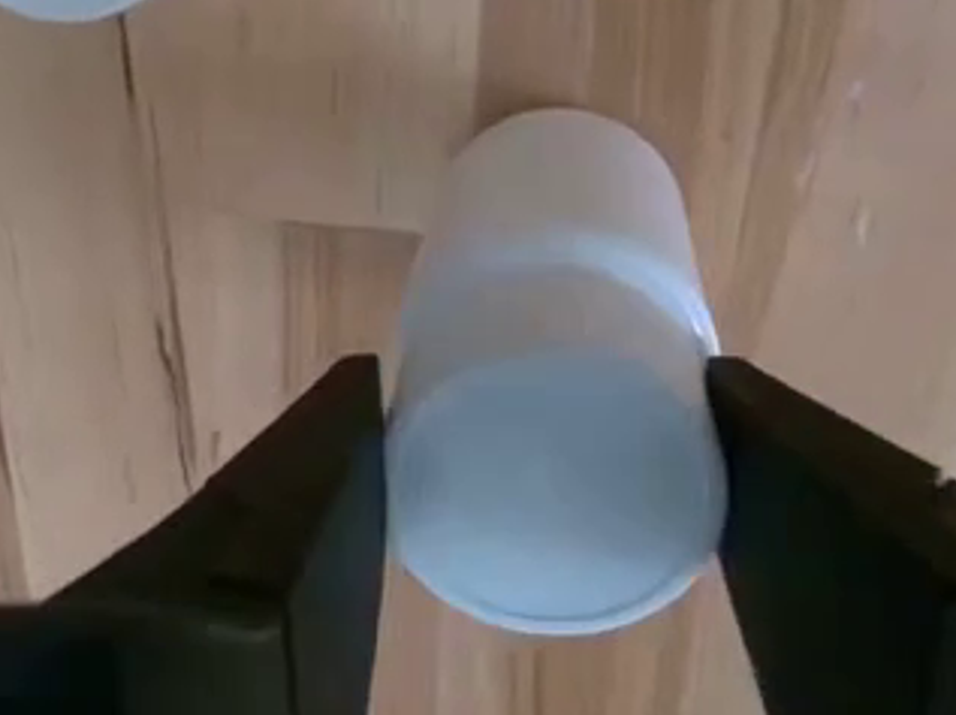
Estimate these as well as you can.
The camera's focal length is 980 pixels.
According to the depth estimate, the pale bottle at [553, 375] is 88 mm from the camera.
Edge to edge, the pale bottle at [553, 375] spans 30 mm.
